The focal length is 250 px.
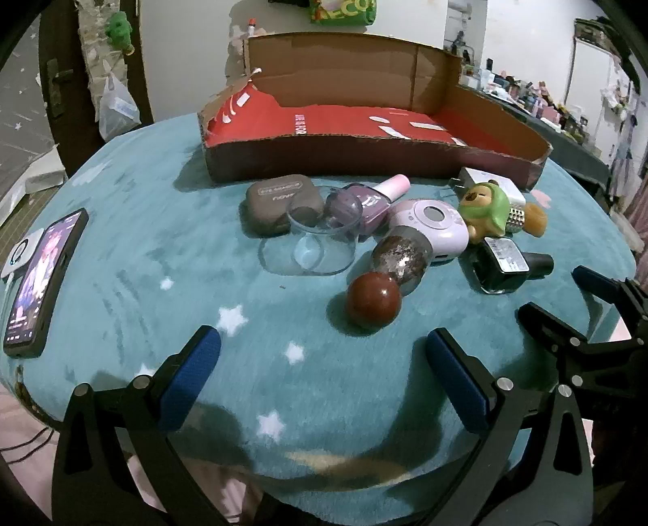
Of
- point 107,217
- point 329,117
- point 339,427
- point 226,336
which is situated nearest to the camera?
point 339,427

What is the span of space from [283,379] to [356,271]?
0.231ft

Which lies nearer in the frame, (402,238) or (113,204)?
(402,238)

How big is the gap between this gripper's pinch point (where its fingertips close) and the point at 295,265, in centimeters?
3.5

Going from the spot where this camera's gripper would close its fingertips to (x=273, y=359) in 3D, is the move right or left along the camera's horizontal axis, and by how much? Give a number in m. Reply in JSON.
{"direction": "left", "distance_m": 0.021}

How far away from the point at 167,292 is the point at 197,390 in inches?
2.64

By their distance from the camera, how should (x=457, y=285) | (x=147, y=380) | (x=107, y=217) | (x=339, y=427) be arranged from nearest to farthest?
1. (x=147, y=380)
2. (x=339, y=427)
3. (x=457, y=285)
4. (x=107, y=217)

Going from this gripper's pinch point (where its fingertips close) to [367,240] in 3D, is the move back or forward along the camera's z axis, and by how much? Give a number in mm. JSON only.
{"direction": "forward", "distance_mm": 24}

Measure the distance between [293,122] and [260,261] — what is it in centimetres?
25.0

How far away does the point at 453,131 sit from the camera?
0.329 metres

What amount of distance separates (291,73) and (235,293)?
1.243ft

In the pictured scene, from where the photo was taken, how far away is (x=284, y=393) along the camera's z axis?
0.303 feet

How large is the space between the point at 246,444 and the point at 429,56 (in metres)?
0.532

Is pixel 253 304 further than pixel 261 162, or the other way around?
pixel 261 162

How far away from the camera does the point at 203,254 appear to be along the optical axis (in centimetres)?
14.3

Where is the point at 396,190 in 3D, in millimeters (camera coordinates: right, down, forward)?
(56, -51, 178)

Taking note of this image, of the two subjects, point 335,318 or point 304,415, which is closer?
point 304,415

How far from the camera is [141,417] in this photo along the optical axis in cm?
4.6

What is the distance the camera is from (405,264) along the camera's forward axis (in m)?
0.115

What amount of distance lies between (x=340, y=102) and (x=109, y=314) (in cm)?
43.3

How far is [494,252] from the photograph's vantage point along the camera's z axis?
126mm

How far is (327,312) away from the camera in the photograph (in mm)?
120

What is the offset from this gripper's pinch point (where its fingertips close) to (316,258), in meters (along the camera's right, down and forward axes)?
(-0.003, -0.035, 0.013)

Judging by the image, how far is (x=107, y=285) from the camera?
12.2 centimetres

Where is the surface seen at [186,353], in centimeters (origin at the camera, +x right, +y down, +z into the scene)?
(-5.2, 3.7, 8.1)

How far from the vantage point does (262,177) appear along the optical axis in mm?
201

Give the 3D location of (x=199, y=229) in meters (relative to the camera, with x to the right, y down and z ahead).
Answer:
(-0.085, -0.020, 0.159)
